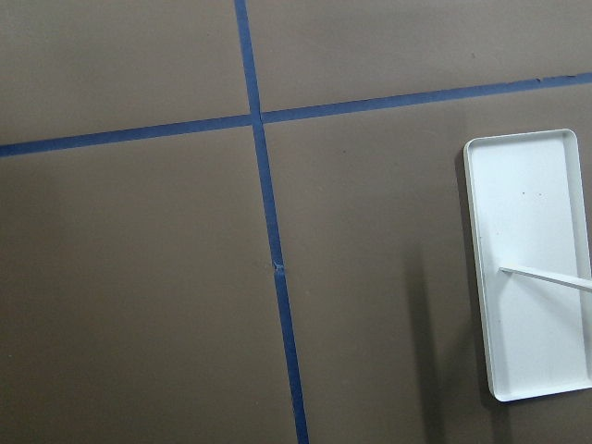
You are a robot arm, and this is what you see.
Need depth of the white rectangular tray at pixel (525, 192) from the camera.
40.0 cm
